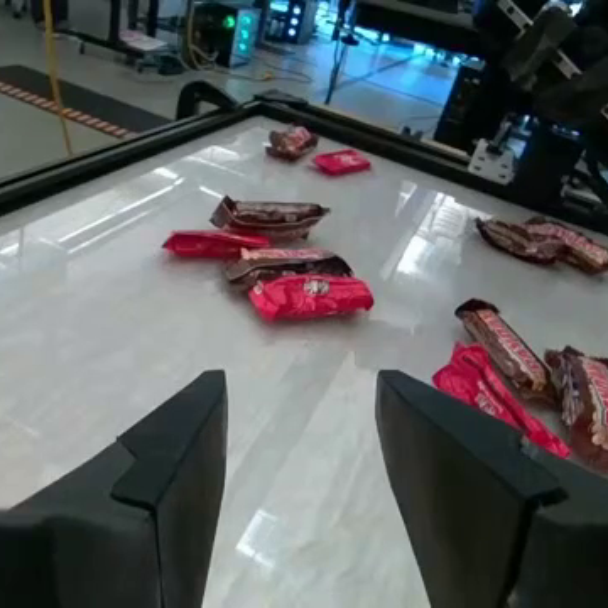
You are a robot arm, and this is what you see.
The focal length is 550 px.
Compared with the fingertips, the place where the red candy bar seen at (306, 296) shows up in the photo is higher.
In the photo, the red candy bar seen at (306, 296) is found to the right of the gripper.
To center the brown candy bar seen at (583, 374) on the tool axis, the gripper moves 189 millimetres right and 93 millimetres down.
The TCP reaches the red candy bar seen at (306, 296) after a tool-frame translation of 23 millimetres right, 56 millimetres down and 235 millimetres forward.
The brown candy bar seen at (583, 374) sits 291 millimetres from the gripper's fingertips.
